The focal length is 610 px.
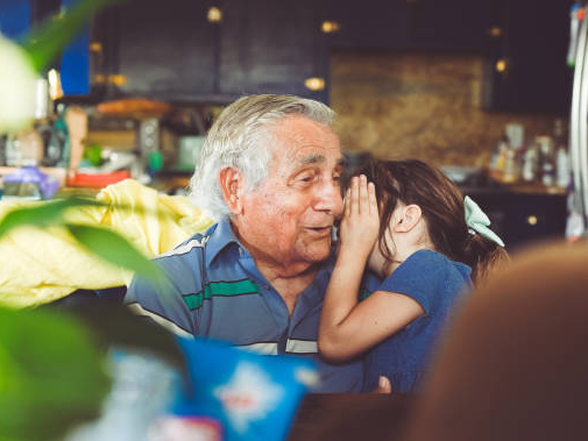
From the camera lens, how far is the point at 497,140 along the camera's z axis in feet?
16.1

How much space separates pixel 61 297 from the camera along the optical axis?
4.65 feet

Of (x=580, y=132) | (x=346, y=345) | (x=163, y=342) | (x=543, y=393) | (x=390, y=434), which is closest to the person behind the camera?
(x=543, y=393)

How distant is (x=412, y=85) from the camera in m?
4.86

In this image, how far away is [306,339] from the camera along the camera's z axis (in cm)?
137

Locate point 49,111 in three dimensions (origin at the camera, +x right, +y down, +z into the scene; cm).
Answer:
(-136, -61, 341)

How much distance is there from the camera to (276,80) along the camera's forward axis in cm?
453

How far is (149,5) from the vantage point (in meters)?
4.49

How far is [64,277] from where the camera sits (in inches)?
55.7

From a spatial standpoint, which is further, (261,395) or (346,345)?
(346,345)

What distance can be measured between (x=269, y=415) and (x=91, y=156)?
151 inches

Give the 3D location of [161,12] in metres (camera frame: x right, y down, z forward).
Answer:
(-0.98, -1.53, 4.50)

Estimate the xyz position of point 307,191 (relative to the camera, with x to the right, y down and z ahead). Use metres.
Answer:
(0.03, -0.07, 1.44)

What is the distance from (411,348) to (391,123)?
385 cm

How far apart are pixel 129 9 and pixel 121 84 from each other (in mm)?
534

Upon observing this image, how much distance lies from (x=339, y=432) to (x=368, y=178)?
1009mm

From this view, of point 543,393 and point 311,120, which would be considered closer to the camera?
point 543,393

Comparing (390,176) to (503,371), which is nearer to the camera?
(503,371)

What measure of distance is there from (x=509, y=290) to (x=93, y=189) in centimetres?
273

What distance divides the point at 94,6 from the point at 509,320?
27 cm

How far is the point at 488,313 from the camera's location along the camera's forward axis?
26 cm

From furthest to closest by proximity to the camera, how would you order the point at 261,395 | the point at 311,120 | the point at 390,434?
the point at 311,120 > the point at 390,434 > the point at 261,395

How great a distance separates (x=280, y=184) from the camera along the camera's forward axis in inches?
56.4
